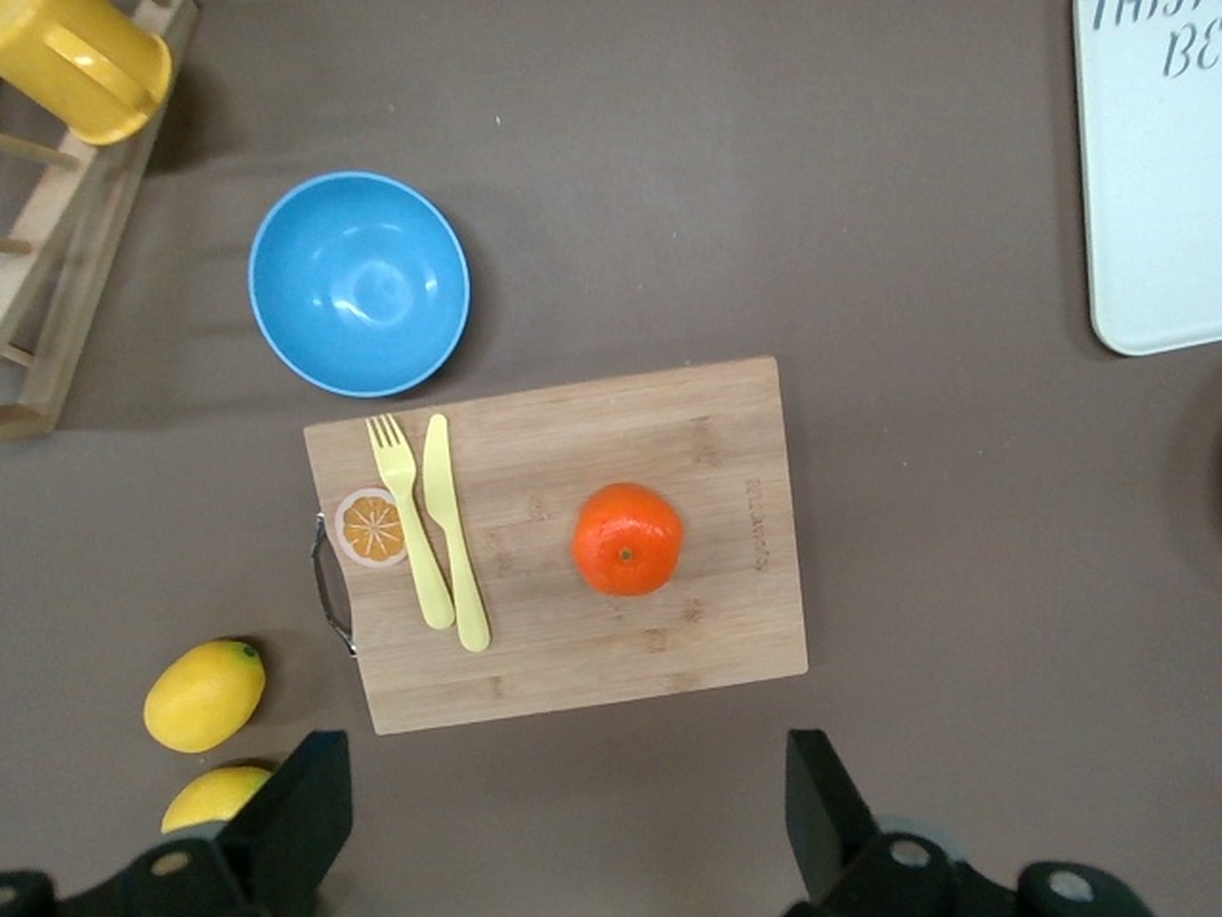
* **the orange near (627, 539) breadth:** 0.07 meters.
